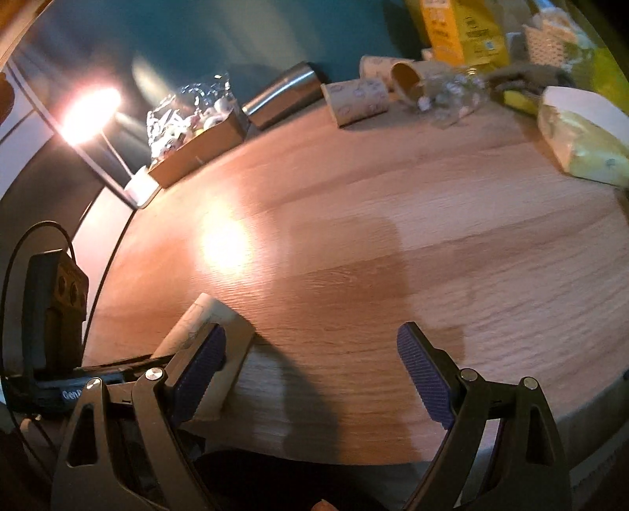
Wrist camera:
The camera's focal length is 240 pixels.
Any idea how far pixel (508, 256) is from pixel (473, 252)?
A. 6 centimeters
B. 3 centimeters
B
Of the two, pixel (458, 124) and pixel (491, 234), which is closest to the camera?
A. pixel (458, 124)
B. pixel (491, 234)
B
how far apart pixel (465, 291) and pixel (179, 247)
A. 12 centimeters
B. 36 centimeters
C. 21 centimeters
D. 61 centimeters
B
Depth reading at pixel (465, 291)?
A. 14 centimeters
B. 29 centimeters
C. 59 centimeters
A
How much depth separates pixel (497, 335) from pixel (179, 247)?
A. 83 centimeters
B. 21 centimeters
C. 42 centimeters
B
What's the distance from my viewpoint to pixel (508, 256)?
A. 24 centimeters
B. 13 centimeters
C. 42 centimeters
B
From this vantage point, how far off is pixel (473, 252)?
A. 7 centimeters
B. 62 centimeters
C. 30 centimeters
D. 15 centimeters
D
